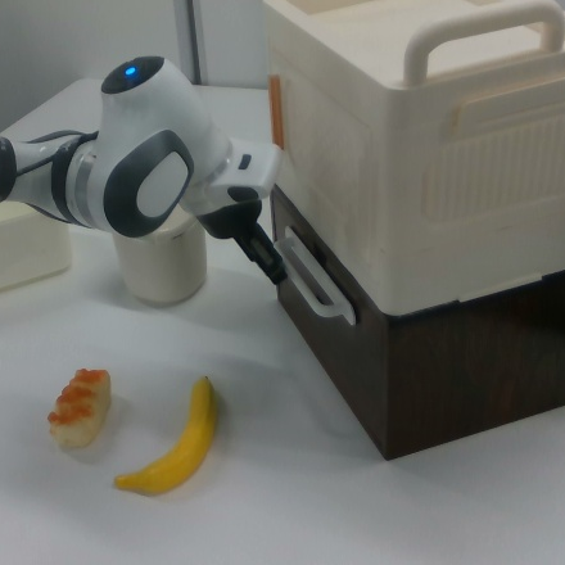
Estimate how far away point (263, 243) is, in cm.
90.0
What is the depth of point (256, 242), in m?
0.90
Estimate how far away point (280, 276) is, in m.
0.98
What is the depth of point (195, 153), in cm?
80.0
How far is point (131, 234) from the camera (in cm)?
76.8
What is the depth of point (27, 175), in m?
0.80
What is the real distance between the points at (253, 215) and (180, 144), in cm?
15.3
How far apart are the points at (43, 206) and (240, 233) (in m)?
0.23
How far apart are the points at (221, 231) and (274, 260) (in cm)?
7.0
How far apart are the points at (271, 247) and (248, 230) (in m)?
0.07
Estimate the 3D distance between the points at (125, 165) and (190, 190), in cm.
11.1
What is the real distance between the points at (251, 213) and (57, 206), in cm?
22.0
